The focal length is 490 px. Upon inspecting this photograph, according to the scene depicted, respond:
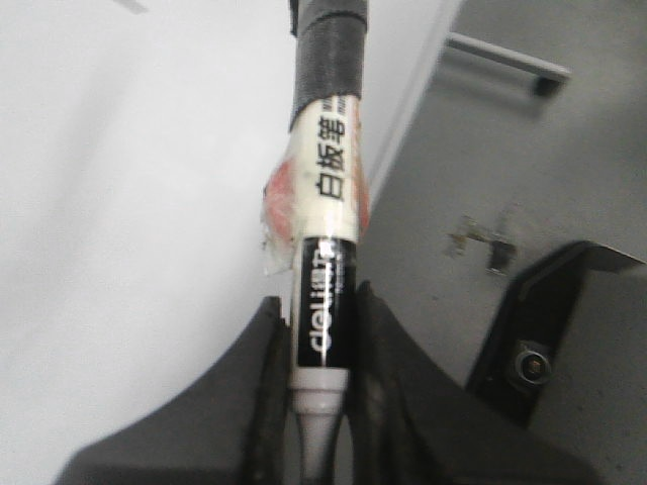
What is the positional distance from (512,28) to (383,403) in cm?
125.3

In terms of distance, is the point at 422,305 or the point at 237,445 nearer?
the point at 237,445

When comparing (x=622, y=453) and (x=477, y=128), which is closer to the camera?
(x=622, y=453)

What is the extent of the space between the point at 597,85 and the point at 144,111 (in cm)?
109.9

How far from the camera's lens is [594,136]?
3.533 ft

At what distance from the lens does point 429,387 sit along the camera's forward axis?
8.3 cm

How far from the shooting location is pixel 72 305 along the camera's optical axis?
29.2 cm

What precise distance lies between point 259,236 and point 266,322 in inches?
10.35

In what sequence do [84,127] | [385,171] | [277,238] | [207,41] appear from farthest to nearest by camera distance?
[385,171] > [207,41] > [84,127] > [277,238]

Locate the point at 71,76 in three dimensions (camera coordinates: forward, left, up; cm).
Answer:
(26.7, 13.5, 7.7)

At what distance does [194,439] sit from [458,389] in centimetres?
4.5

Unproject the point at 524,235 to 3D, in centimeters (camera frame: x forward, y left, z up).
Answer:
(105.2, -42.2, -3.4)

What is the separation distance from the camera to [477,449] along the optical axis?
64 mm

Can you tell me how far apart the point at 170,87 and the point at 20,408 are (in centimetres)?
20.6

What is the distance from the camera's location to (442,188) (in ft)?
3.62

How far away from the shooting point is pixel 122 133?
0.945ft

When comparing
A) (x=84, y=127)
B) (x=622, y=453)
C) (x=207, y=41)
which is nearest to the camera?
(x=84, y=127)

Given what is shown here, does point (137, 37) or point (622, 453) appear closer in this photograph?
point (137, 37)

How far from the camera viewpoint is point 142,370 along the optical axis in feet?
1.08

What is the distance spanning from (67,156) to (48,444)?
6.85 inches

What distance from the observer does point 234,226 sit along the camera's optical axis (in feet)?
1.15

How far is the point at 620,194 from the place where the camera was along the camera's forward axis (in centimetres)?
104.0

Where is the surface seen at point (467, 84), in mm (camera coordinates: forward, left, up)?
(1152, -331, 314)
